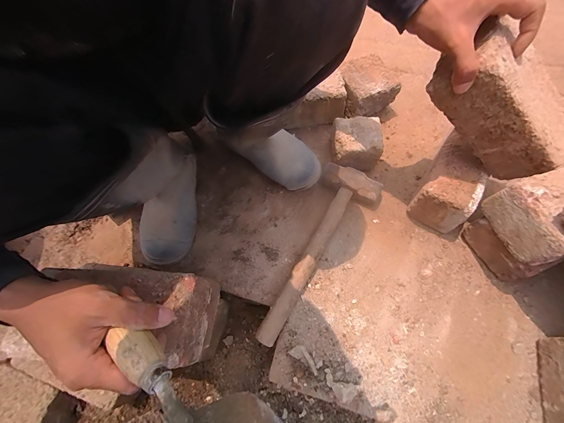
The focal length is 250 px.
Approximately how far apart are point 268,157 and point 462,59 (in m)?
0.33

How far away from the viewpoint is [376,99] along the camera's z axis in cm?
55.2

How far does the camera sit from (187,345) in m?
0.30

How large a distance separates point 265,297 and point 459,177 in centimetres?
38.0

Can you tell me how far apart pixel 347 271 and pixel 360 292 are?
0.04 m

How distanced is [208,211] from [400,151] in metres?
0.43

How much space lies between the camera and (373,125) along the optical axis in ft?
1.61

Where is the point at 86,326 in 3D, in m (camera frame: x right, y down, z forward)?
(-0.156, 0.092, 0.204)

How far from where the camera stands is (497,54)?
28.2cm

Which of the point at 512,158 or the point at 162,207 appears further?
the point at 162,207

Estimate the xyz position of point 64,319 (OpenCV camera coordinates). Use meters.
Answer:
(-0.171, 0.085, 0.201)

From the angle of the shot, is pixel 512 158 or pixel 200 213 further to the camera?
pixel 200 213

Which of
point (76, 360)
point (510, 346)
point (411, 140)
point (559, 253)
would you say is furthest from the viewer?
point (411, 140)

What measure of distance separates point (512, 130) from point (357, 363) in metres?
0.39

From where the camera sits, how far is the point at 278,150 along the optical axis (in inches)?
19.90

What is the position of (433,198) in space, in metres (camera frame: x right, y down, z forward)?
(0.247, -0.021, 0.415)

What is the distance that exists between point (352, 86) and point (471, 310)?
0.48 metres

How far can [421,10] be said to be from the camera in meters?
0.28

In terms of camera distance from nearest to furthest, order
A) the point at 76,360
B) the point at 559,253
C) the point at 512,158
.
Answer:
the point at 76,360, the point at 559,253, the point at 512,158

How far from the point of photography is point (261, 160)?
517 mm

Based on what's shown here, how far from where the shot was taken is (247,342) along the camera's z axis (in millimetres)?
487

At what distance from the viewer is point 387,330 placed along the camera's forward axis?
0.42 meters

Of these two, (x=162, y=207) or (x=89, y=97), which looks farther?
(x=162, y=207)
